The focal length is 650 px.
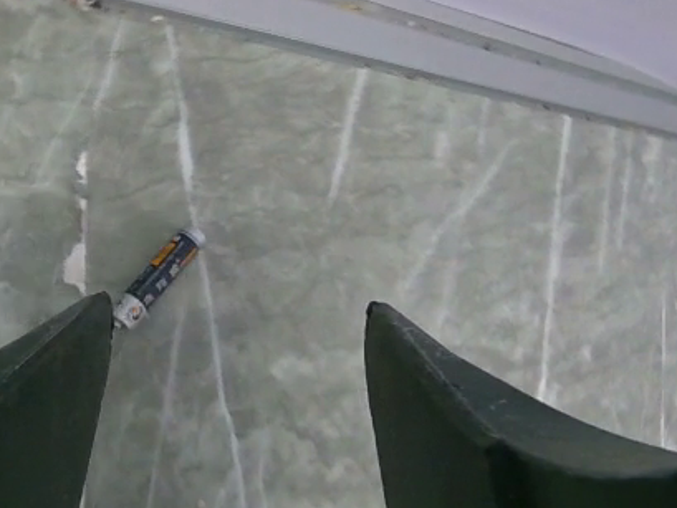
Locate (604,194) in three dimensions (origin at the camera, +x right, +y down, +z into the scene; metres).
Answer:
(0.153, -0.035, 0.394)

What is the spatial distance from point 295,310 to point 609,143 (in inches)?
9.75

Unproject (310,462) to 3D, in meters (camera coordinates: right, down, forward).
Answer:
(-0.011, 0.080, 0.252)

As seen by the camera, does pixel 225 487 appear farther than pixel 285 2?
No

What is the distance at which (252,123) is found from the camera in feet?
0.818

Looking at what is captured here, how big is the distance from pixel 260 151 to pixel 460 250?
11.5 cm

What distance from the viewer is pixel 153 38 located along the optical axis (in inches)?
8.88

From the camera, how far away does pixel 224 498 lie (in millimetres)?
228

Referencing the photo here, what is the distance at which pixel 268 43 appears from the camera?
260 millimetres

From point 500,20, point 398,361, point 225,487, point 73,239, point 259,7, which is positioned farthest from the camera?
point 500,20

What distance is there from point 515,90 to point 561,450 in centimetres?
32.0

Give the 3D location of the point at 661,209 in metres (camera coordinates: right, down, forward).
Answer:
(0.202, -0.029, 0.431)

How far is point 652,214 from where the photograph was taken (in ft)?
1.390

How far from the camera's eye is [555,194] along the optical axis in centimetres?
36.5

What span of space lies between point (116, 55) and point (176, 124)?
0.032 m

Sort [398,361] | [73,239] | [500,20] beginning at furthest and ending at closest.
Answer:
[500,20] > [73,239] > [398,361]

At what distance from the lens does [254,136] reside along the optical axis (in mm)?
249

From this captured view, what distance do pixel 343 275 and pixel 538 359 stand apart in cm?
13.0

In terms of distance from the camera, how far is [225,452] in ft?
0.754

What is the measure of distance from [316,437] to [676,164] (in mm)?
327

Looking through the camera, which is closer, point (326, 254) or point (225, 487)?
point (225, 487)

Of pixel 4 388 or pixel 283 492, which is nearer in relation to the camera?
pixel 4 388

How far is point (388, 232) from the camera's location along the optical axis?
0.944ft
